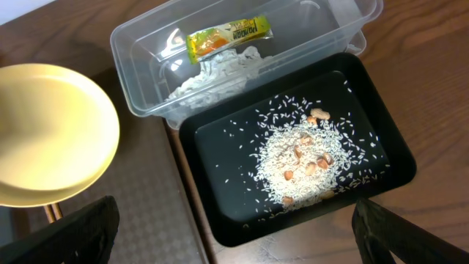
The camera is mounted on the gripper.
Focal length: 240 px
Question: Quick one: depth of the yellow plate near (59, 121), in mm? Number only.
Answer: 353

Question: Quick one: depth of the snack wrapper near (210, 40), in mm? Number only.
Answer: 366

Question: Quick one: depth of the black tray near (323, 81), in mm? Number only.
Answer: 359

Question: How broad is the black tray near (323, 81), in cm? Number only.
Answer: 27.6

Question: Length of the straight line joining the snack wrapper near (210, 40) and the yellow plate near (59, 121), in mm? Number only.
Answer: 258

